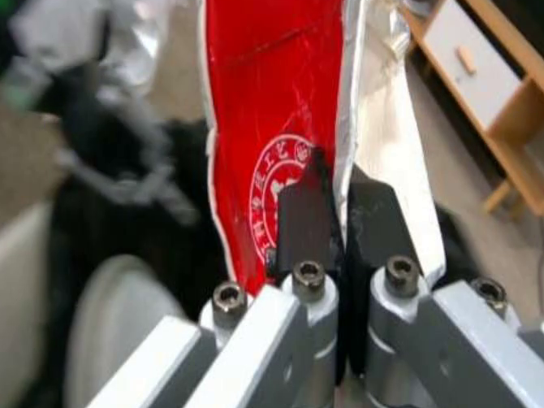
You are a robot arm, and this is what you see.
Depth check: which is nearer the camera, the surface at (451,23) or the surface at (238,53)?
the surface at (238,53)
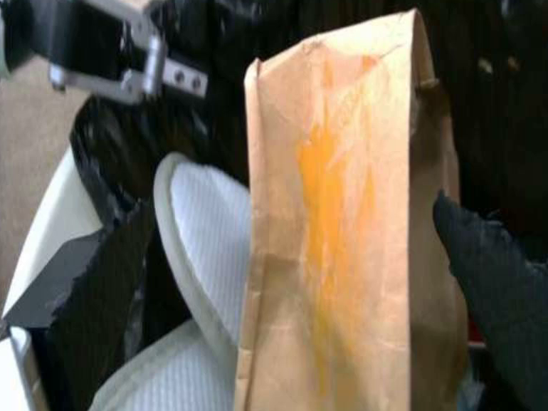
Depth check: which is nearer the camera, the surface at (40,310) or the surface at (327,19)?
the surface at (40,310)
